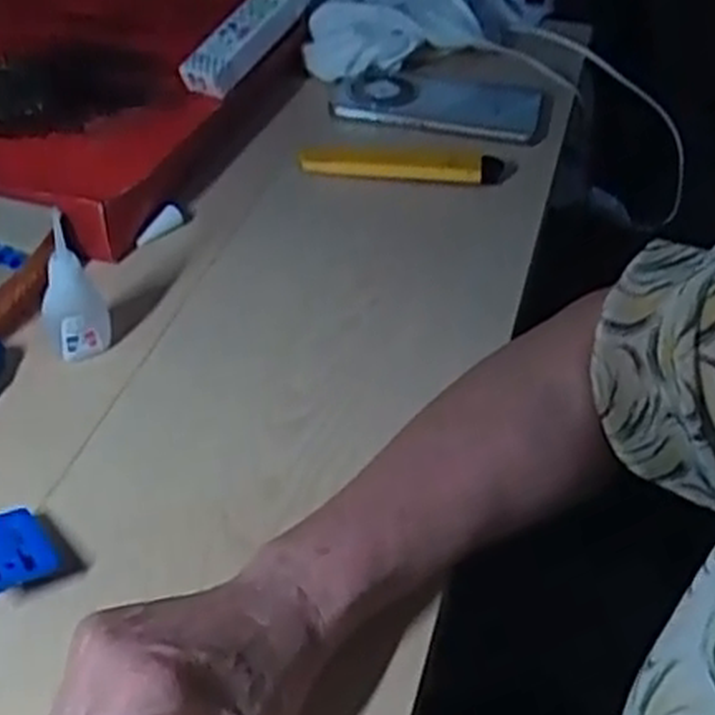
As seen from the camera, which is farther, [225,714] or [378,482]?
[378,482]

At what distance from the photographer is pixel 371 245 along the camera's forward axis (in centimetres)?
65.1

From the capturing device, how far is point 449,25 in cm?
90.0

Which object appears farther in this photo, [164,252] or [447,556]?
[164,252]

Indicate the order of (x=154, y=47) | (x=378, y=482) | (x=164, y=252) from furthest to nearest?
(x=154, y=47), (x=164, y=252), (x=378, y=482)

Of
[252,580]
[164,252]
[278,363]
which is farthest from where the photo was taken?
[164,252]

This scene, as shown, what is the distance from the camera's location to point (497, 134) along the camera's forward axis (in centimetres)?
77.3

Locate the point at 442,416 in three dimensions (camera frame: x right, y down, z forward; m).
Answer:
(0.041, 0.029, 0.465)

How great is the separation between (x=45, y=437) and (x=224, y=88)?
426mm

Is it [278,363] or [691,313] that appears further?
[278,363]

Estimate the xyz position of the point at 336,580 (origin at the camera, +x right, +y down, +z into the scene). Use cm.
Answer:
(-0.8, 9.0, 38.9)

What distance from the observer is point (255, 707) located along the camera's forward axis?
0.345 metres

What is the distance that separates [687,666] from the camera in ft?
1.069

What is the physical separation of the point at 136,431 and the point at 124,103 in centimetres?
37.9

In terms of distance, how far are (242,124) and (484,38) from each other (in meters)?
0.267

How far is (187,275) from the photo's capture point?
2.025 ft

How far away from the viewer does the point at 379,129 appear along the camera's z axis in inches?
30.67

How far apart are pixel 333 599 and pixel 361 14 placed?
0.623 meters

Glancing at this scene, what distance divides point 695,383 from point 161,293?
0.330 metres

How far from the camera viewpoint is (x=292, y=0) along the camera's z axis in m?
0.872

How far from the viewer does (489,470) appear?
0.431 meters

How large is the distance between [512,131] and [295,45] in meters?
0.231

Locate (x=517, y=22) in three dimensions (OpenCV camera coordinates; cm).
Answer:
(16.1, -33.7, 95.8)
